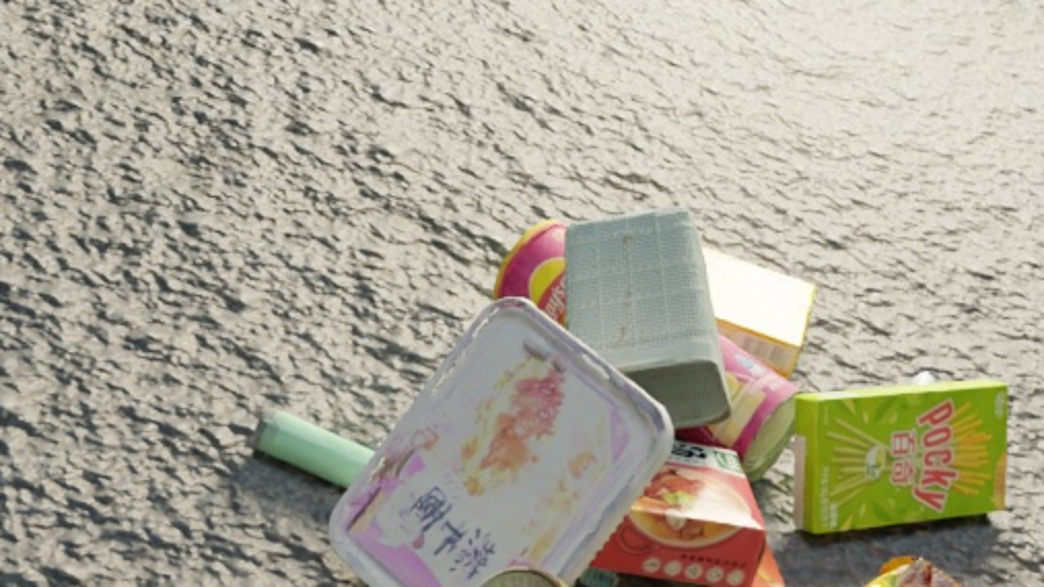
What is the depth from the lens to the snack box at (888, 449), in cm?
119.9
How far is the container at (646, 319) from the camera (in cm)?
113.5
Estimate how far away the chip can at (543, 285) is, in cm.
121.5
